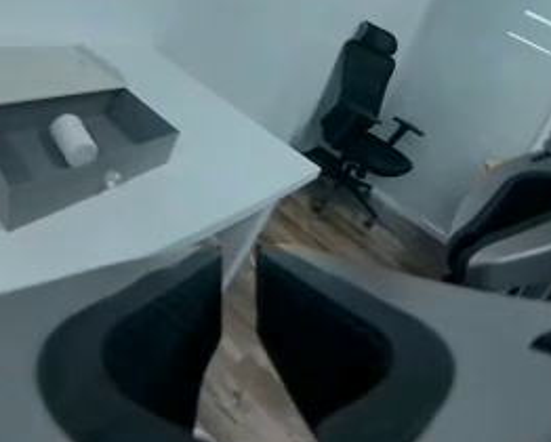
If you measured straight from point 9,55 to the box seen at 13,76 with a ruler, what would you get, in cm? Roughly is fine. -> Around 6 centimetres, point to point.
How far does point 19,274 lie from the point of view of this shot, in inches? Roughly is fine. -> Approximately 9 inches.
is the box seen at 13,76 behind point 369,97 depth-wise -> Nope.
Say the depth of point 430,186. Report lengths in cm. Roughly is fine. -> I'd estimate 241 centimetres.
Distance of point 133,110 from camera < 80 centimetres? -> Yep.
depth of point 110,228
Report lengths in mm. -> Roughly 313 millimetres.
